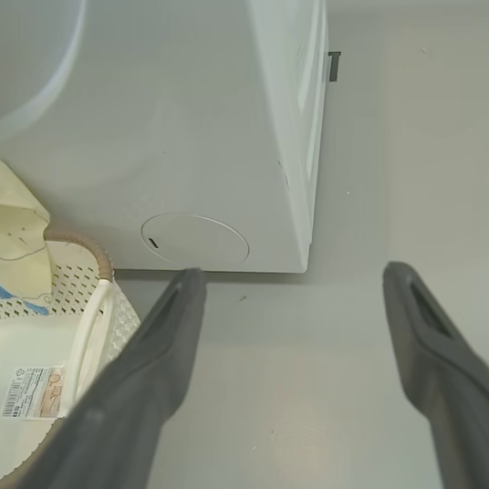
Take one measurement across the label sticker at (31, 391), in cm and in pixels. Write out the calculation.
Actual span: about 5.4 cm
Edge pixels: (31, 367), (31, 419)
Span in the image = 419 - 367 = 52 px
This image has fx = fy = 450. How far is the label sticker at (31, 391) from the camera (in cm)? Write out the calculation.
Distance = focal length * actual span / span in the image = 450 * 5.4 / 52 = 46.7 cm
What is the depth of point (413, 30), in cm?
76.7
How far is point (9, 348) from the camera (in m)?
0.51
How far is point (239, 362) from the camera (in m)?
0.47
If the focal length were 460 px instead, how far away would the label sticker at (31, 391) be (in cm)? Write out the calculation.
Distance = focal length * actual span / span in the image = 460 * 5.4 / 52 = 47.8 cm
